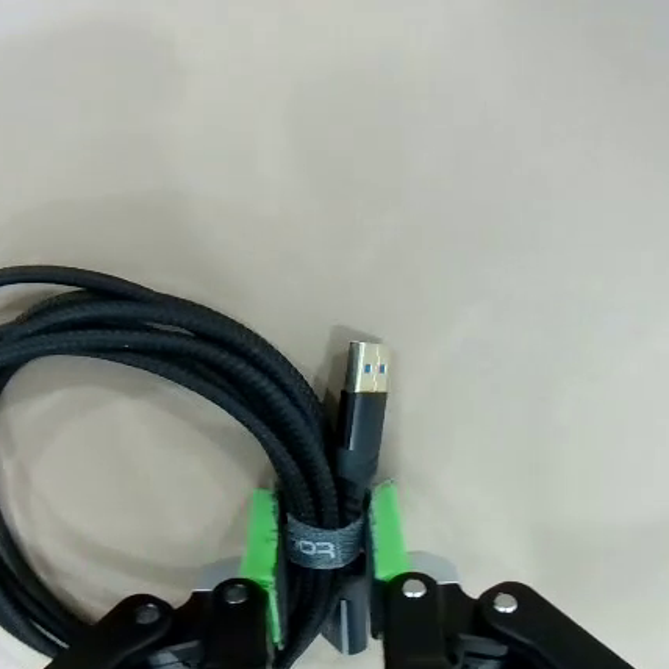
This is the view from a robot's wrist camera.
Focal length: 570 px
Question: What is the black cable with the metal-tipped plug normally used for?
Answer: It is used to connect electronic devices for charging or transferring data.

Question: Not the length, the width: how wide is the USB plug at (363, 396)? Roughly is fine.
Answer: 1 cm

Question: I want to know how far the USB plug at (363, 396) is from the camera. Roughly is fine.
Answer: 13 cm

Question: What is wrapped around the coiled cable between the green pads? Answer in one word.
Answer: Strap

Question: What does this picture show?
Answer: A gripper with green pads is holding a coiled black braided USB cable, bound with a grey strap, over a plain light surface.

